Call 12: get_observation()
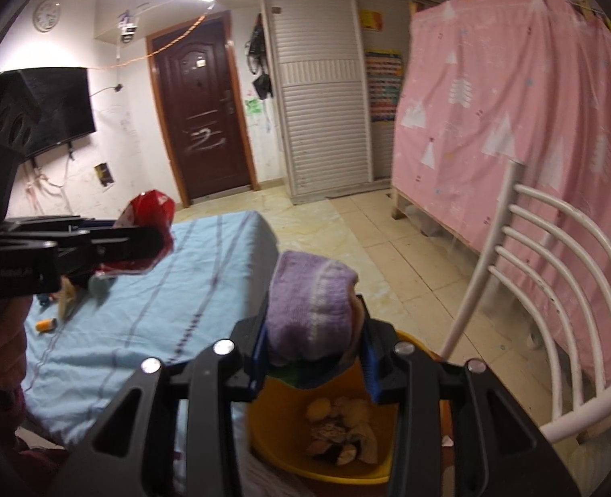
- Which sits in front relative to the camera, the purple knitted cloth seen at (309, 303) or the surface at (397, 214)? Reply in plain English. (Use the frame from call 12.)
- Between the purple knitted cloth seen at (309, 303) and the surface at (397, 214), the one that comes first in depth is the purple knitted cloth seen at (309, 303).
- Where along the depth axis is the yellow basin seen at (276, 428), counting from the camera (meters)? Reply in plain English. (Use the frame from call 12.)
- The image puts the yellow basin seen at (276, 428) at a depth of 0.3 meters.
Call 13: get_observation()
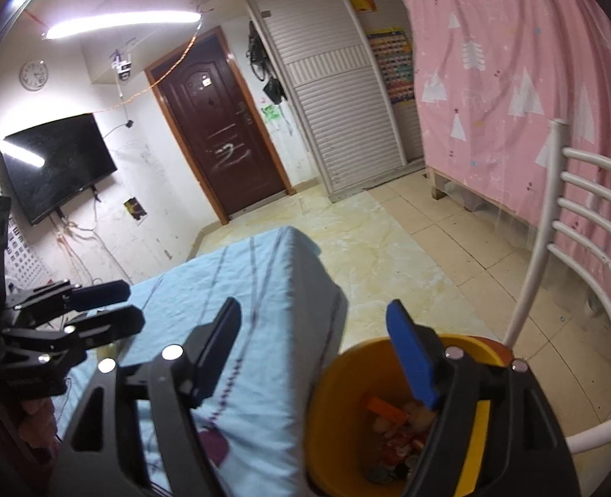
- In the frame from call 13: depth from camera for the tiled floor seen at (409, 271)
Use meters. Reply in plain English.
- The camera is separated from the tiled floor seen at (409, 271) by 1.2 meters.
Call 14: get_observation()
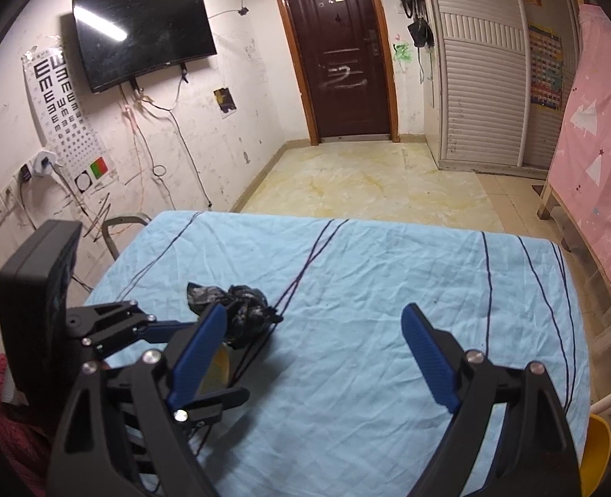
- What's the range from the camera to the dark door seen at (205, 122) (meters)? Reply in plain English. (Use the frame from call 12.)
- The z-distance from the camera to the dark door seen at (205, 122) is 2.2 meters.
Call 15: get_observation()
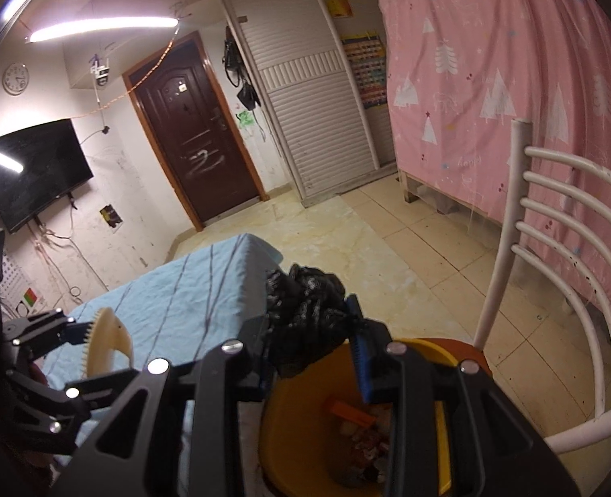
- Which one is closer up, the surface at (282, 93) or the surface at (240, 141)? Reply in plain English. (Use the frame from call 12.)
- Of the surface at (282, 93) and the surface at (240, 141), nearest the camera position is the surface at (282, 93).
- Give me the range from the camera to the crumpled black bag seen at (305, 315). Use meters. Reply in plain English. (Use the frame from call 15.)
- Measured from the camera, the crumpled black bag seen at (305, 315) is 0.1 meters away.
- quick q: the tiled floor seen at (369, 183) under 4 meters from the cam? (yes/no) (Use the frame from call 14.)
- Yes
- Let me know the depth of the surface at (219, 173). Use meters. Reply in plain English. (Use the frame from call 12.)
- The surface at (219, 173) has a depth from the camera of 2.5 meters.
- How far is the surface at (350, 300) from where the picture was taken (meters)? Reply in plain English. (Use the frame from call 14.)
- Measured from the camera, the surface at (350, 300) is 0.2 meters away.
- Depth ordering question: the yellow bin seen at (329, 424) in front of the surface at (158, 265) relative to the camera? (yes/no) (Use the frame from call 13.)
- Yes
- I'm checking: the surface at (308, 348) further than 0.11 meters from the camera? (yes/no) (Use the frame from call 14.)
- Yes
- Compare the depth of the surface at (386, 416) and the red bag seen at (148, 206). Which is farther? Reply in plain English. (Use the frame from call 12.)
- Of the surface at (386, 416) and the red bag seen at (148, 206), the one sitting further away is the surface at (386, 416).
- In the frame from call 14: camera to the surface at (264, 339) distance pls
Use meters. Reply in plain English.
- The scene depth at the surface at (264, 339) is 0.2 meters.
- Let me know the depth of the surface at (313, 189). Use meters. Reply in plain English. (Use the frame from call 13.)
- Seen from the camera, the surface at (313, 189) lies at a depth of 2.5 meters.
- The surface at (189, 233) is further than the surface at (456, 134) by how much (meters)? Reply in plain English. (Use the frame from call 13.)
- Relative to the surface at (456, 134), the surface at (189, 233) is further back by 1.4 meters.
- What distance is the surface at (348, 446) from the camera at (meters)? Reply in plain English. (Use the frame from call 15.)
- The surface at (348, 446) is at a depth of 0.3 meters.
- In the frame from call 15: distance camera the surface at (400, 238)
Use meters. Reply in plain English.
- Seen from the camera, the surface at (400, 238) lies at a depth of 1.4 meters.
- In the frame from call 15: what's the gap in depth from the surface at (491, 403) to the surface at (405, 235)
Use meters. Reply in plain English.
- Taking the surface at (491, 403) as the reference, the surface at (405, 235) is farther away by 1.4 meters.
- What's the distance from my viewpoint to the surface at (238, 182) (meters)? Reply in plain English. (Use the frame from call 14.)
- Relative to the camera, the surface at (238, 182) sits at a depth of 1.7 meters.
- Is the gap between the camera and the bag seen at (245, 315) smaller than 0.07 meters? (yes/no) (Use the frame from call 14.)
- No
